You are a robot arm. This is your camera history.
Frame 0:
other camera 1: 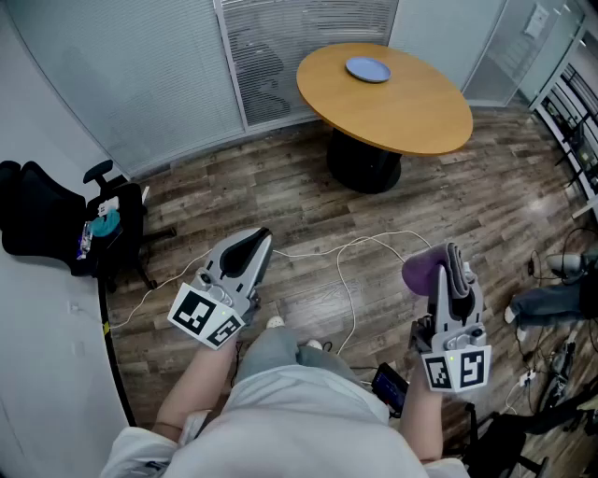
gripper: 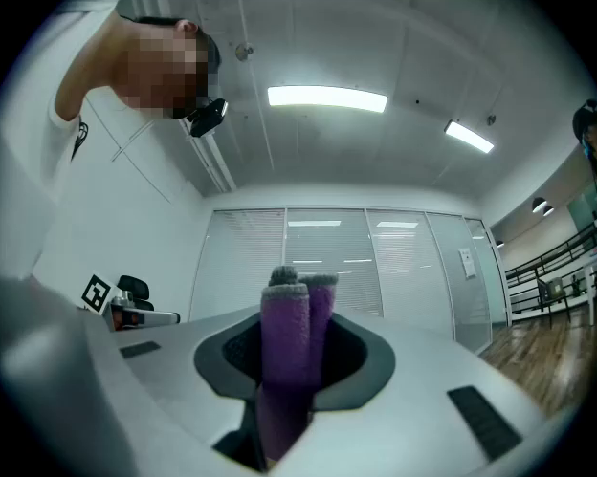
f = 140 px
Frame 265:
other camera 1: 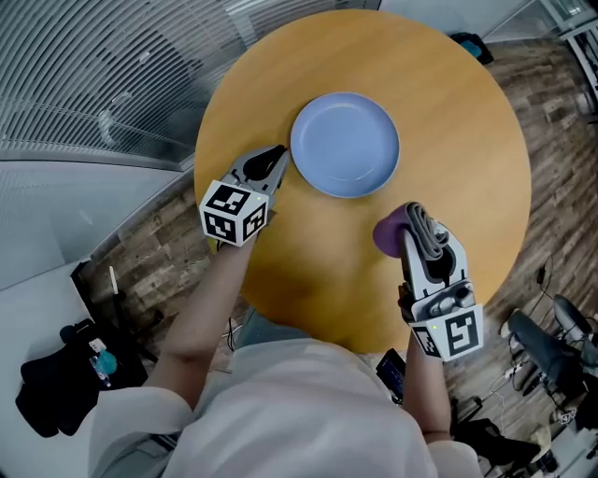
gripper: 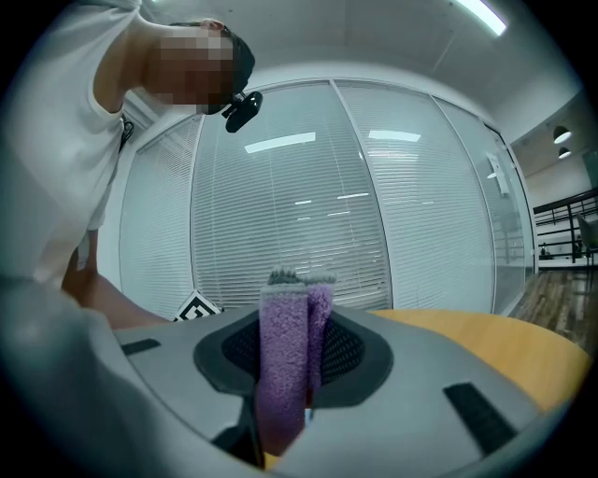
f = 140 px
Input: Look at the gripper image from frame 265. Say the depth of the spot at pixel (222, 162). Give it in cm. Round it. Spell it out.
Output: seventy-nine centimetres
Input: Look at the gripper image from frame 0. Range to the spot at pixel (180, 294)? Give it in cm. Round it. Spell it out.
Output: one hundred forty-one centimetres
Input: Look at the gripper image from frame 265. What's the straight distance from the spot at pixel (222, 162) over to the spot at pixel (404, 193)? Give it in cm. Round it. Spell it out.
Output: one hundred eleven centimetres
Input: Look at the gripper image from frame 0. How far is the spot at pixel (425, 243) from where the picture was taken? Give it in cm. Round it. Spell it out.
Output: one hundred sixty-six centimetres
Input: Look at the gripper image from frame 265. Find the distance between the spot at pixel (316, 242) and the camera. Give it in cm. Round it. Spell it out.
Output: sixty-nine centimetres
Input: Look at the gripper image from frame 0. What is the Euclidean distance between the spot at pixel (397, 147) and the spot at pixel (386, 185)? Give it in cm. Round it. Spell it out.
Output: ninety-two centimetres
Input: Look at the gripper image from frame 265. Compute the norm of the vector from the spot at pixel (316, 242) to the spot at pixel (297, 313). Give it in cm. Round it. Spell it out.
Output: sixty-two centimetres
